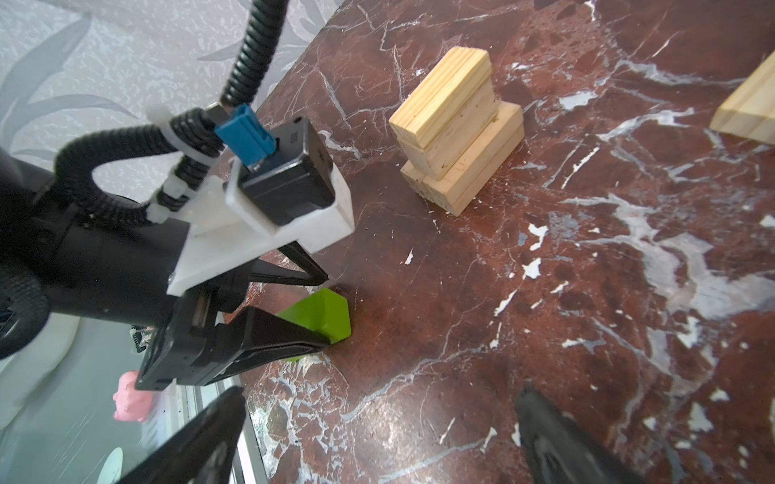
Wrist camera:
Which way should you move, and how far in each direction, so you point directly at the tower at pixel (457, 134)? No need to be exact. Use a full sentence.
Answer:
Lining the jaws up with the tower at pixel (457, 134) requires a translation of 55 millimetres to the right and 67 millimetres up.
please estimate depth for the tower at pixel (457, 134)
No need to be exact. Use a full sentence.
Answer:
From the viewpoint of this photo, the tower at pixel (457, 134) is 178 millimetres away.
